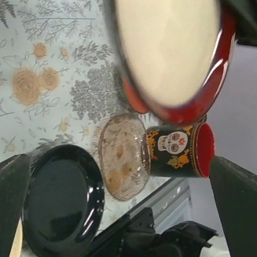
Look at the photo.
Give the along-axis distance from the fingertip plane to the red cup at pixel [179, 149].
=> Approximately 0.24 m
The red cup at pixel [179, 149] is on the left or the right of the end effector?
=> Right
